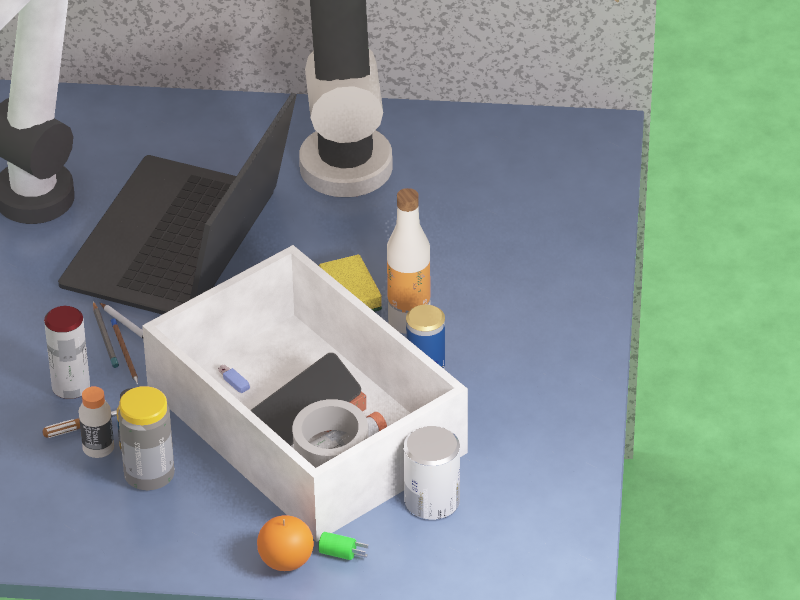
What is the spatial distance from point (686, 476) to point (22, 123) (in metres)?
1.375

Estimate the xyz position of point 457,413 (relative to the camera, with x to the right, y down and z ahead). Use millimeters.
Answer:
(77, 152, 4343)

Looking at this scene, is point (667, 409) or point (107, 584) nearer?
point (107, 584)

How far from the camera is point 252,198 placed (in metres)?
4.678

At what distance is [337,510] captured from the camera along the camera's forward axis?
4.281 metres

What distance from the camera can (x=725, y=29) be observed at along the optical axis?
20.761 feet

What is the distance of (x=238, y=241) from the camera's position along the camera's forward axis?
4.707 metres

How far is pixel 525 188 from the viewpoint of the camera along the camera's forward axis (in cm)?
481.9

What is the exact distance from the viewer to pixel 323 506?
425.5 cm

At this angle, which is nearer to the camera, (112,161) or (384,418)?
(384,418)

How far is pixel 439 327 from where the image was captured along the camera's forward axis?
4405 millimetres

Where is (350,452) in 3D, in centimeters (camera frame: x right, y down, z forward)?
(-6.5, 19.9, 424.1)

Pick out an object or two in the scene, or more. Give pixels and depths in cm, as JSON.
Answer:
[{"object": "plug", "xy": [340, 546], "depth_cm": 424.6}, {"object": "can", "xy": [432, 472], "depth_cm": 425.0}]

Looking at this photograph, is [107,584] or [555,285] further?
[555,285]

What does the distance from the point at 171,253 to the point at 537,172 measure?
1.866 feet

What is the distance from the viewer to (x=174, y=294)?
4.634 meters

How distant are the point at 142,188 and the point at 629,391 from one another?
3.226 feet

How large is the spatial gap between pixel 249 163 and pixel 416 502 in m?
0.581
